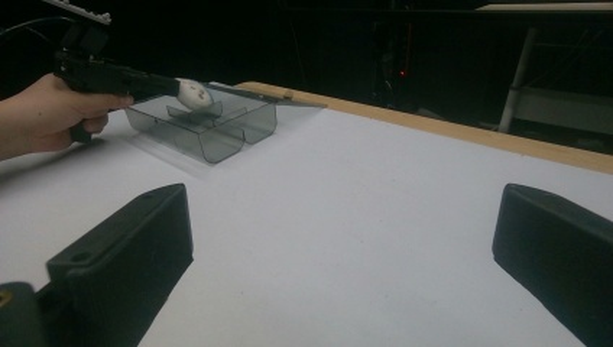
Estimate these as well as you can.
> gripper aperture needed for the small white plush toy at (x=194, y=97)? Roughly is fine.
4 cm
